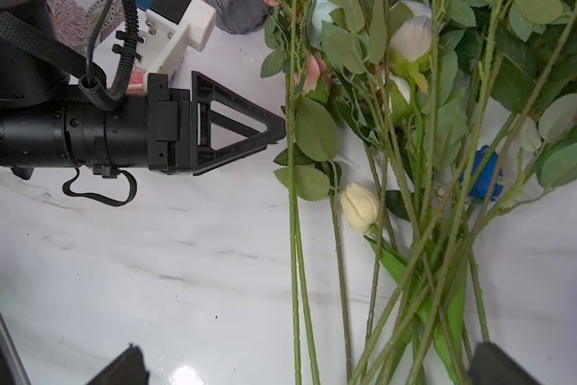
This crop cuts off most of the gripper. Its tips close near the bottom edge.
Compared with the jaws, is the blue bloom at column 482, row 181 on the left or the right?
Right.
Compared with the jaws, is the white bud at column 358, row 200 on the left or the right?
Right.
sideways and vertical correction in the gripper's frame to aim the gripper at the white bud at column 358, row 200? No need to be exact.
4 cm right / 6 cm down.
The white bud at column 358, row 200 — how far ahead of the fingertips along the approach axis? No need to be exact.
Approx. 19 cm.
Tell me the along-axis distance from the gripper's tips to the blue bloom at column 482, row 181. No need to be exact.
Approx. 19 cm.
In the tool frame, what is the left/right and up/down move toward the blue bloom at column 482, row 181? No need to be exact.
15 cm right / 4 cm down.
